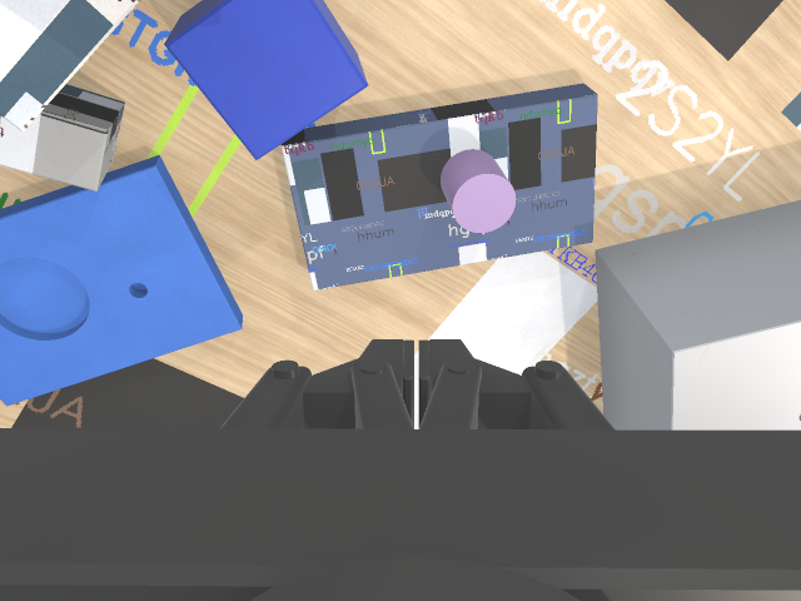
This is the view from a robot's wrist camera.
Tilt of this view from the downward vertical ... 33°
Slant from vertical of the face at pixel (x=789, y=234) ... 0°
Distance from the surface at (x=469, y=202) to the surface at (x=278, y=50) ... 8.7 cm
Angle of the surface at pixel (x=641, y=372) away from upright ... 0°
